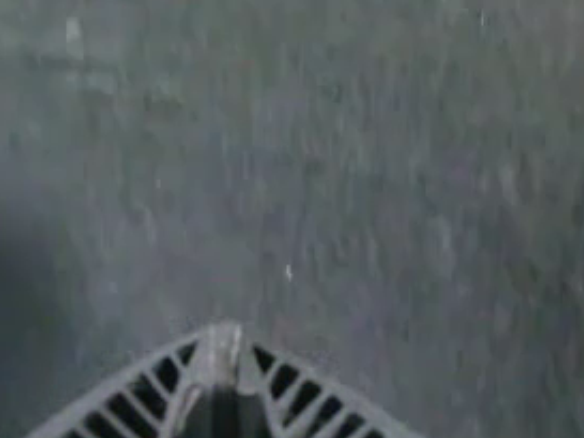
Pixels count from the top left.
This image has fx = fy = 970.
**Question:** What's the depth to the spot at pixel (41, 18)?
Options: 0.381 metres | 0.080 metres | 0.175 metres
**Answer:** 0.175 metres

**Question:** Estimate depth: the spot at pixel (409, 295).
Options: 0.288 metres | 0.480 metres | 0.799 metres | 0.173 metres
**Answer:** 0.173 metres

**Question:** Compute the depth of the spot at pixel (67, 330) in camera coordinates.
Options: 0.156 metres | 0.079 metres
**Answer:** 0.156 metres

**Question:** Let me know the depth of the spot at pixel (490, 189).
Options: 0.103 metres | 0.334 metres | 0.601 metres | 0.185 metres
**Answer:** 0.185 metres

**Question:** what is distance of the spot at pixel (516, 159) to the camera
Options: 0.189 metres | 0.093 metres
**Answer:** 0.189 metres

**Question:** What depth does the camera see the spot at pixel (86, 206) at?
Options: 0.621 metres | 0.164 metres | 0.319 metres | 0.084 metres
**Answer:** 0.164 metres

